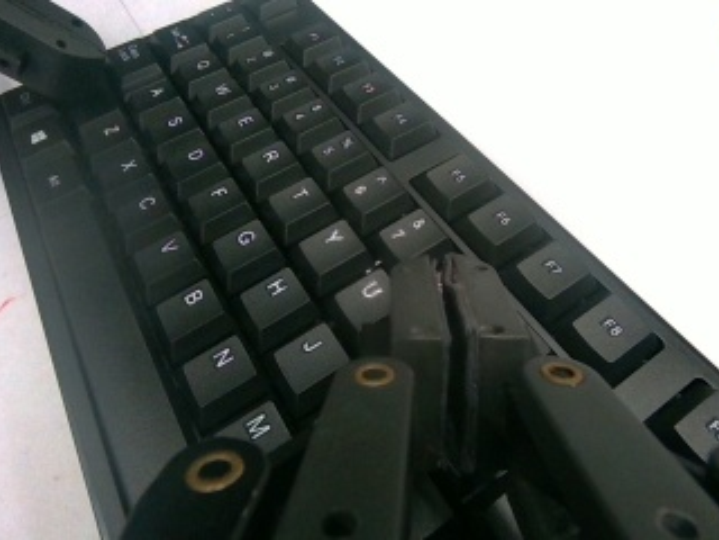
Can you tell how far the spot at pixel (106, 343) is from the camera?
approximately 12.3 centimetres

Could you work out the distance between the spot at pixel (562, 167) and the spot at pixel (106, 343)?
approximately 14.7 centimetres

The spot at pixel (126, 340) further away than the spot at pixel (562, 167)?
no

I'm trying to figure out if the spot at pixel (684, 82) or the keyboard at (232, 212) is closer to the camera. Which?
the keyboard at (232, 212)

